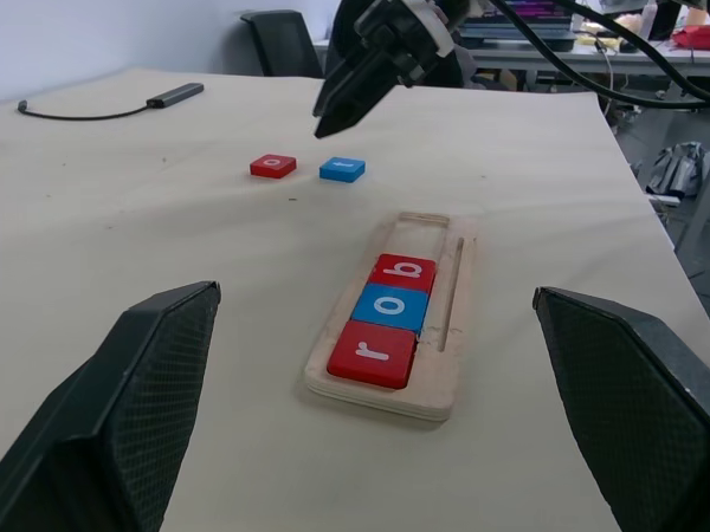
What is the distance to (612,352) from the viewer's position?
0.08m

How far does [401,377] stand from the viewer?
201 millimetres

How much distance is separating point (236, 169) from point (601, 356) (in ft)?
1.36

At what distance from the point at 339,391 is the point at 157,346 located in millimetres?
142

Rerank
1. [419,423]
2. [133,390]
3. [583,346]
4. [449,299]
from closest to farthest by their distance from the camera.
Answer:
[133,390] < [583,346] < [419,423] < [449,299]

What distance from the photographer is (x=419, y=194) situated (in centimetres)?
39.3

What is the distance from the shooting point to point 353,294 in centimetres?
25.8

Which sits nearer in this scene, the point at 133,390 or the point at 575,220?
the point at 133,390

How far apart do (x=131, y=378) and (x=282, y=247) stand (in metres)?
0.26

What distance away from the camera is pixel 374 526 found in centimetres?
15.7

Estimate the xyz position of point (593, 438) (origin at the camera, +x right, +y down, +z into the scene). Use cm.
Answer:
(4.2, 3.0, 8.1)

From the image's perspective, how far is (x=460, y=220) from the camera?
1.139ft

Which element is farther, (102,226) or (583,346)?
(102,226)

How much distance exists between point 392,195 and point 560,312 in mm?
305

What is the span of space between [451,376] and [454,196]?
0.21 m

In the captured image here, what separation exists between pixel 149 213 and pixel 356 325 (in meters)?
0.23

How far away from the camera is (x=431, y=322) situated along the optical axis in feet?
0.79

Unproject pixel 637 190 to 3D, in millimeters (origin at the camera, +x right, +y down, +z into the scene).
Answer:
(244, -65, 406)

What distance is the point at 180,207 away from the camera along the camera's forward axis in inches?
14.86

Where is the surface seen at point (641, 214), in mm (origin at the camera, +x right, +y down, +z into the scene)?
(225, -40, 368)

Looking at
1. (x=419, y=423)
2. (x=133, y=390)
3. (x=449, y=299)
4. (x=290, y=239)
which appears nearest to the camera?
(x=133, y=390)

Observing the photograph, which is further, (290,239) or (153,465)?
(290,239)

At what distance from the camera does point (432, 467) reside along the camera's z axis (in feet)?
0.58
